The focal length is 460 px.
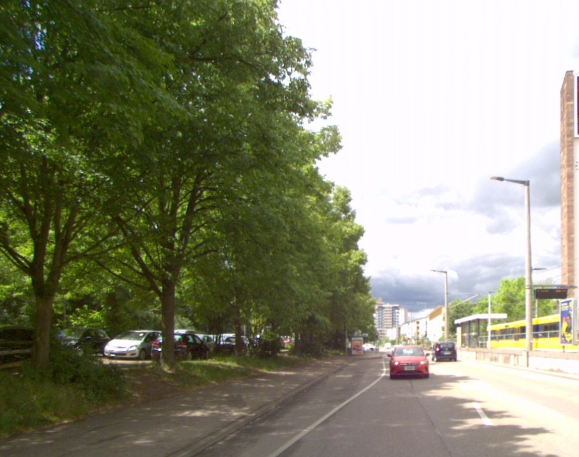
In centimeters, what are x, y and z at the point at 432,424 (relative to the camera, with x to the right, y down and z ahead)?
(276, 377, 816)

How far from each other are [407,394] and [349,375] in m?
10.3

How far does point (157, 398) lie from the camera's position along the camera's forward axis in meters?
12.6

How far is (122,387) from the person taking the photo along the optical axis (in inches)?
438

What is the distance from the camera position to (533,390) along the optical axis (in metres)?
12.2

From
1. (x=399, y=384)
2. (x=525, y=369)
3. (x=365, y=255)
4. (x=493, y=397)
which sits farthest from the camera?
(x=365, y=255)

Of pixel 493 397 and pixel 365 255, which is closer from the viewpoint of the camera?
pixel 493 397

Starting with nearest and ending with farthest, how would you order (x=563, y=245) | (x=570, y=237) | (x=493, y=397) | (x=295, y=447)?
(x=295, y=447) < (x=493, y=397) < (x=570, y=237) < (x=563, y=245)

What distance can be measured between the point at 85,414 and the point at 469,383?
39.4ft

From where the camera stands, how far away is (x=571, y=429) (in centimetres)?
667

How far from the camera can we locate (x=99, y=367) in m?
11.6

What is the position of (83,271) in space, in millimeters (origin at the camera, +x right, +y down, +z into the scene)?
(-7721, 1905, 20523)

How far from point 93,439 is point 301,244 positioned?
1033 centimetres

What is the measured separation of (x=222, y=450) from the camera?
7375 millimetres

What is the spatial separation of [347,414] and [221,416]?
2.80 metres

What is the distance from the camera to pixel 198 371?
1640cm

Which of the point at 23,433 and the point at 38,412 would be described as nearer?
the point at 23,433

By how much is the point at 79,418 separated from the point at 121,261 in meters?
10.1

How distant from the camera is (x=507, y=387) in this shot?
1345 cm

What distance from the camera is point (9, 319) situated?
4000 cm

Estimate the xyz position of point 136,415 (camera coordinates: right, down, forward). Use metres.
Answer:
(-3.24, 4.02, 10.27)

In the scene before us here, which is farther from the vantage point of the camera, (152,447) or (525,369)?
(525,369)

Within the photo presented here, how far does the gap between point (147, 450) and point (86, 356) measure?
5189mm
